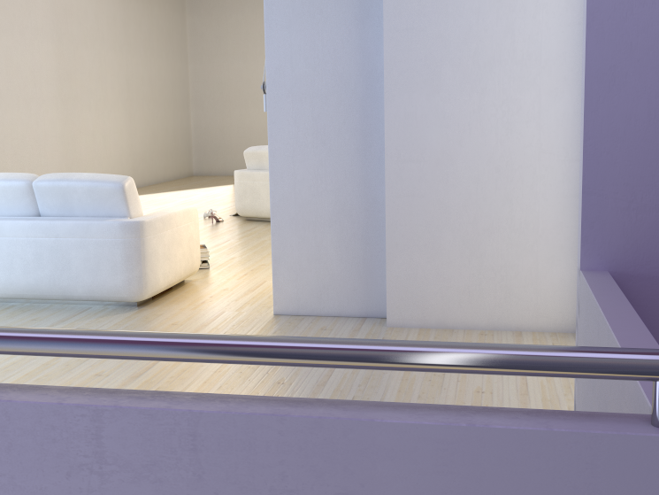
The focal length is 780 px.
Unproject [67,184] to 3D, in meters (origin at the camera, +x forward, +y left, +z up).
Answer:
(5.03, 1.66, 0.40)

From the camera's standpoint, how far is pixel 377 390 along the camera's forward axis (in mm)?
3478

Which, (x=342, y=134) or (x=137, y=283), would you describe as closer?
(x=342, y=134)

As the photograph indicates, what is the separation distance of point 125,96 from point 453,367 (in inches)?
494

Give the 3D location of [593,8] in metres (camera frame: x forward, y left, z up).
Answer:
(2.03, -0.70, 0.63)

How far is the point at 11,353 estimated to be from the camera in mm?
1283

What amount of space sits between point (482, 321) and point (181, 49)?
477 inches

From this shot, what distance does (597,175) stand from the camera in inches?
82.9

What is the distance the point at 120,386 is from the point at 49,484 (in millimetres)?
2414

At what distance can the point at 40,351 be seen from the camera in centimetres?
127

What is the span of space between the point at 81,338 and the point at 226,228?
23.8 ft

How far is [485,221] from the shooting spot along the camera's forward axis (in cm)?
427

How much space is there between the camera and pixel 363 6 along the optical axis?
4395 mm

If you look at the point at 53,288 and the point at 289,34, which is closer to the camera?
the point at 289,34

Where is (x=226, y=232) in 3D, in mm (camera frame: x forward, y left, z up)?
(8202, 1074, 158)

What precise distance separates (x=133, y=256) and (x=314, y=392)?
77.7 inches

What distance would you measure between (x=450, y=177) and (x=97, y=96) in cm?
901

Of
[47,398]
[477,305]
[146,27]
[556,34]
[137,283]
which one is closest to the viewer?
[47,398]

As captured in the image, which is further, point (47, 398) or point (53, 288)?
point (53, 288)

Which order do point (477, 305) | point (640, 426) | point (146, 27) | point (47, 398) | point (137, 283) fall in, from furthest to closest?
point (146, 27)
point (137, 283)
point (477, 305)
point (47, 398)
point (640, 426)

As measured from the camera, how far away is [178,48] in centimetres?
1493

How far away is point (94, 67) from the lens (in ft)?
39.0

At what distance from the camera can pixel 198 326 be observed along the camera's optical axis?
4.61 m
